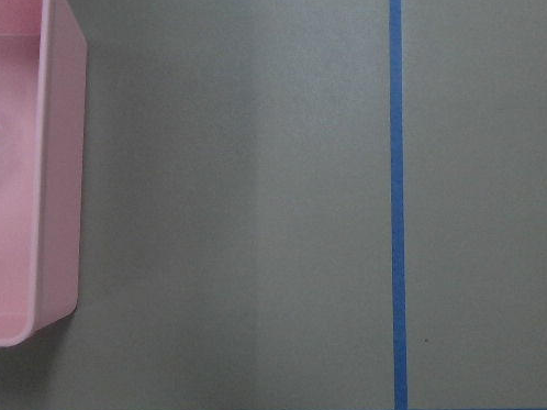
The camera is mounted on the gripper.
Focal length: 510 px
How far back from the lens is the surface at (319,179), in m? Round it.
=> roughly 0.40 metres
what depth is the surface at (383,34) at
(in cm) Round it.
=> roughly 42 centimetres
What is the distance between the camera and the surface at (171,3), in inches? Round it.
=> roughly 17 inches
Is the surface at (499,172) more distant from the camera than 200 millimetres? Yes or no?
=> yes
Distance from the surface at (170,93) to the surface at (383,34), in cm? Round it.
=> roughly 18 centimetres
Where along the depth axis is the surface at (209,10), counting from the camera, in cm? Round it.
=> roughly 42 centimetres
